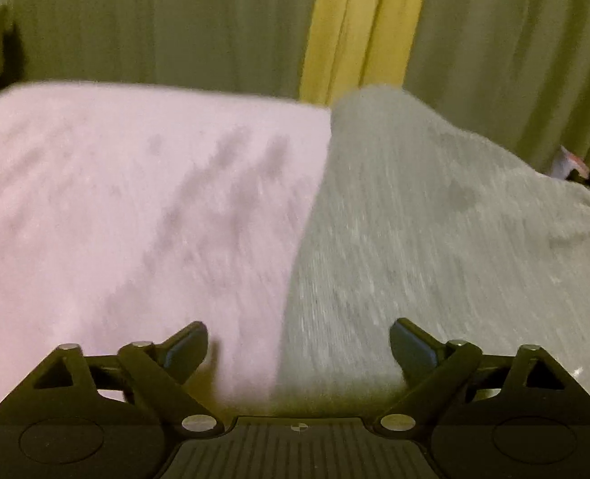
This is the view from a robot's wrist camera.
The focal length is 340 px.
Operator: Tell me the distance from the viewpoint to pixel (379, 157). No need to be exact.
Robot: approx. 9 inches
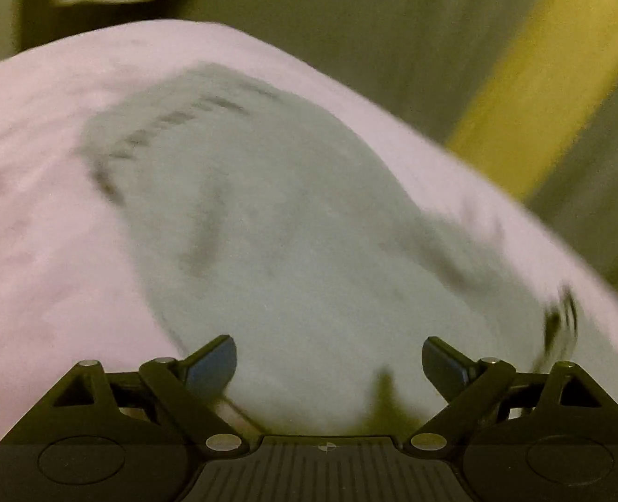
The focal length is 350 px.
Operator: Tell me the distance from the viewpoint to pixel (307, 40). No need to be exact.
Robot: approx. 47 inches
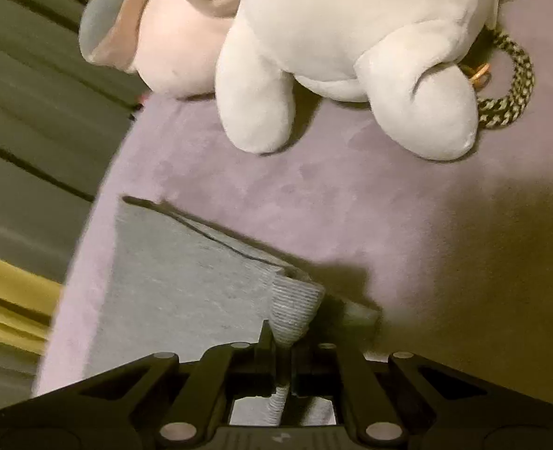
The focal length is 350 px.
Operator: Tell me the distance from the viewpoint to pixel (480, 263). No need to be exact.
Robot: approx. 5 inches
